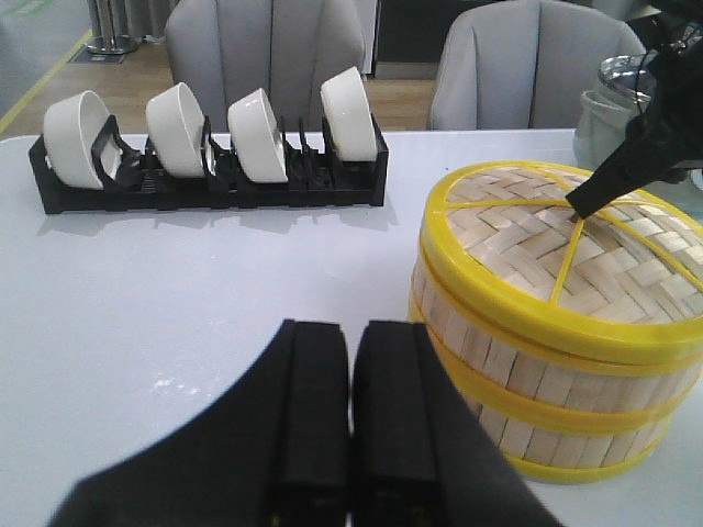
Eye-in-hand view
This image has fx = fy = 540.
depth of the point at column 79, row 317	497 millimetres
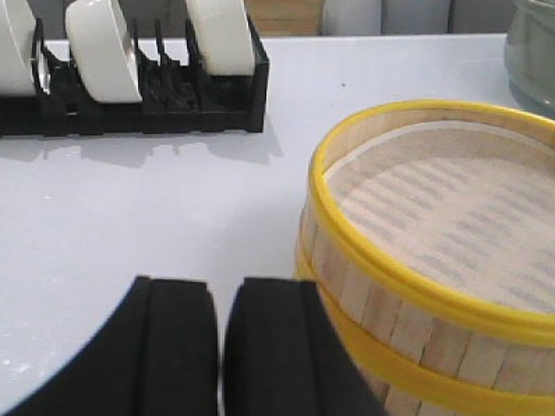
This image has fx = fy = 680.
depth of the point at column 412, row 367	375 millimetres
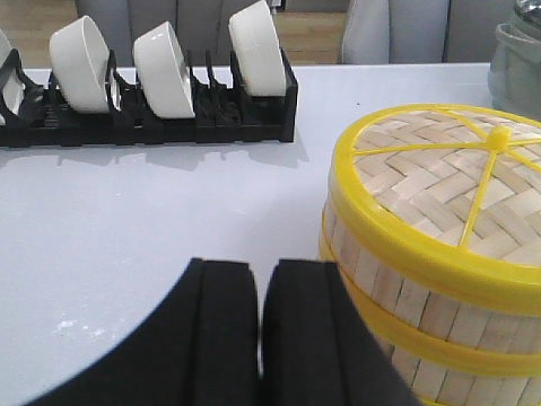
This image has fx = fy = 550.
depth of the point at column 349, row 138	430 millimetres
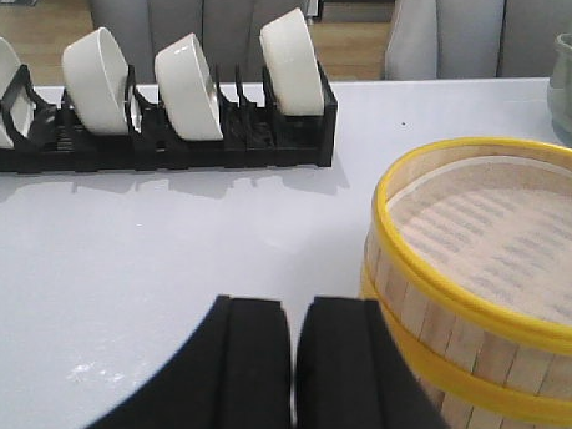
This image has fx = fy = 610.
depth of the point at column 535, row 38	1060 millimetres
